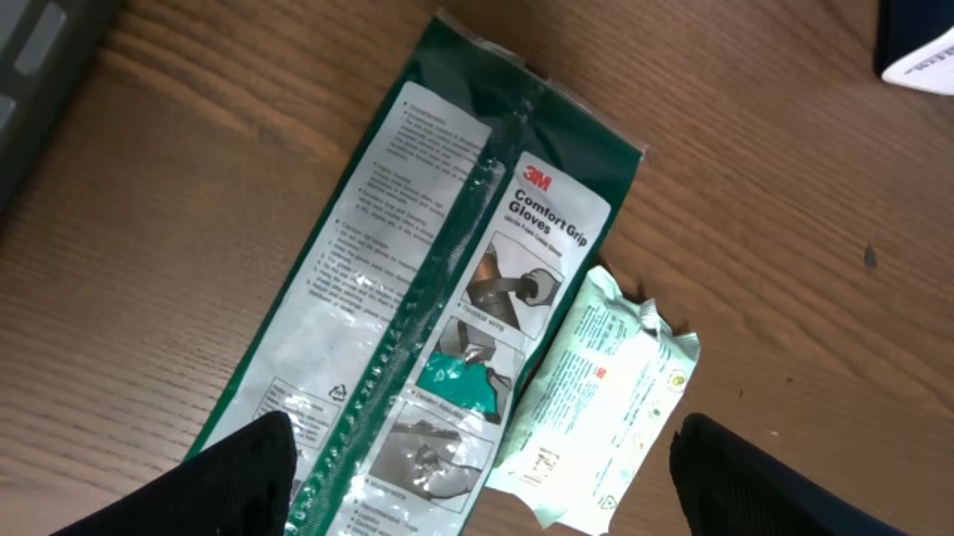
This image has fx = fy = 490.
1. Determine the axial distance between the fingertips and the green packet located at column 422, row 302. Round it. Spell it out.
fourteen centimetres
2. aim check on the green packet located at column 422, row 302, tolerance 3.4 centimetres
no
